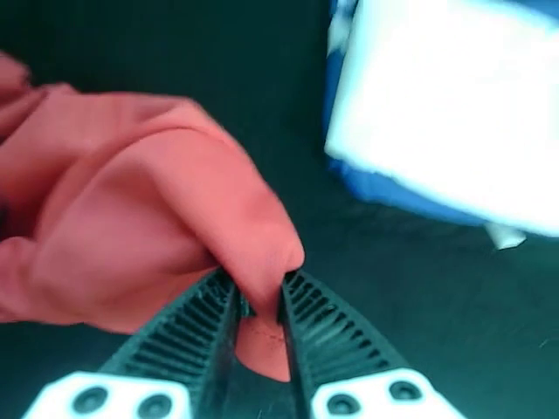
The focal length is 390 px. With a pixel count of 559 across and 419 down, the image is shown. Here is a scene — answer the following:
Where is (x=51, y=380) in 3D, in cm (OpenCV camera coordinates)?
(-12.9, 9.1, 21.1)

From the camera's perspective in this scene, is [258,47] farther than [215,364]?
Yes

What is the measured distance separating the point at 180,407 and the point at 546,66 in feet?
0.940

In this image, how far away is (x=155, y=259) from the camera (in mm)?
134

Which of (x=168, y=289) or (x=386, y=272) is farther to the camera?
(x=386, y=272)

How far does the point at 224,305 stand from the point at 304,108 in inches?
7.01

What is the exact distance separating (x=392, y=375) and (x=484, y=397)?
20.8 centimetres

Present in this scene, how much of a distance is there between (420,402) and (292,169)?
189 millimetres

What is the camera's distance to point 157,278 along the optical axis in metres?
0.139

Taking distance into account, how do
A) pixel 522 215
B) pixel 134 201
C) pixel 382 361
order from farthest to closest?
pixel 522 215, pixel 134 201, pixel 382 361

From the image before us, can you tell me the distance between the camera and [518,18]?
256 mm

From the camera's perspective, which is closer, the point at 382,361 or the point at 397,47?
the point at 382,361

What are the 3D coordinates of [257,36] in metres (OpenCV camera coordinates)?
(-0.023, -0.116, 0.263)

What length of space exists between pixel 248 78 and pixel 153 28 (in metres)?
0.068

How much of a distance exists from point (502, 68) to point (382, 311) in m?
0.168

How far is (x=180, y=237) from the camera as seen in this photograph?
13.2 centimetres

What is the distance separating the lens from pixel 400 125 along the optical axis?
22.3cm

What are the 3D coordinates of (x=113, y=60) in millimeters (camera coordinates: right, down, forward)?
(-111, -93, 246)

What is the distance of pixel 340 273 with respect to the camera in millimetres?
244

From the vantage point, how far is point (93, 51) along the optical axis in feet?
0.804

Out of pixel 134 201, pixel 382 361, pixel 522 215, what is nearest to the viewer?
pixel 382 361

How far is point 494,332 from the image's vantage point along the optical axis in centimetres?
25.2

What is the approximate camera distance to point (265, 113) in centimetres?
25.5
